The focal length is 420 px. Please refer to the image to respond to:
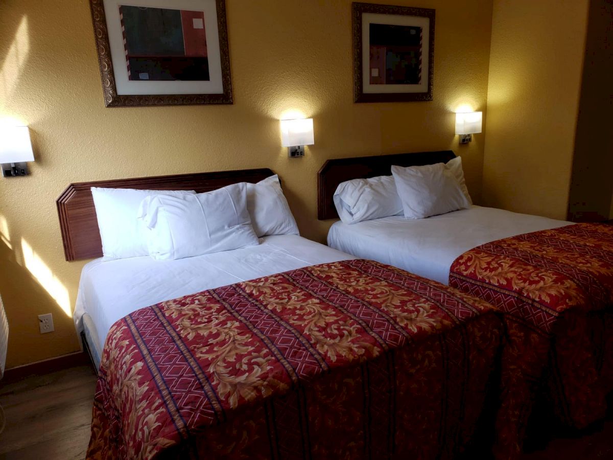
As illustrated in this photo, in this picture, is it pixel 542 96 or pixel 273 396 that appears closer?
pixel 273 396

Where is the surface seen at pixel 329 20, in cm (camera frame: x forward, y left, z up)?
(293, -16, 145)

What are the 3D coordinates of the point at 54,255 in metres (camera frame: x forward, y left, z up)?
(2.37, 1.41, -0.14)

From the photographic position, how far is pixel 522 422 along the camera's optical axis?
5.10 feet

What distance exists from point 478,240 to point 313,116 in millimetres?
1419

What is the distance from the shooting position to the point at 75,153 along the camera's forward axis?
2.34 meters

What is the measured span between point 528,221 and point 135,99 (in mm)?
2551

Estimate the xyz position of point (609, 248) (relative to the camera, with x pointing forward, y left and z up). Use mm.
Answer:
(2096, -1502, -93)

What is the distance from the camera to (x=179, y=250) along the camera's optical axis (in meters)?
2.20

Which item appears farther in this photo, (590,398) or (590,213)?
(590,213)

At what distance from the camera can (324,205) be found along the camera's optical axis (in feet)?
10.3

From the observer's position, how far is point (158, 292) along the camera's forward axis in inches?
70.1

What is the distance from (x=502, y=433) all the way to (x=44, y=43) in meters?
2.75

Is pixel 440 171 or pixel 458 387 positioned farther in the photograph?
pixel 440 171

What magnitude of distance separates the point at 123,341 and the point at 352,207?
2006 millimetres

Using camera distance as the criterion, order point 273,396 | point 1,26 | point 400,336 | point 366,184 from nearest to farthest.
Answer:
point 273,396 → point 400,336 → point 1,26 → point 366,184

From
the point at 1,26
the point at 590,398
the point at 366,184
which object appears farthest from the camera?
the point at 366,184

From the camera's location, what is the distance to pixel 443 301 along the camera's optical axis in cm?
154

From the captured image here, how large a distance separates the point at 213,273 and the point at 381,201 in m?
1.52

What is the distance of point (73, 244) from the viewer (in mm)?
2379

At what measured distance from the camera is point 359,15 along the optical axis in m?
3.01

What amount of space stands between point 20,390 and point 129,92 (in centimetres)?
174

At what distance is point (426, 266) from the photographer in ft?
7.45
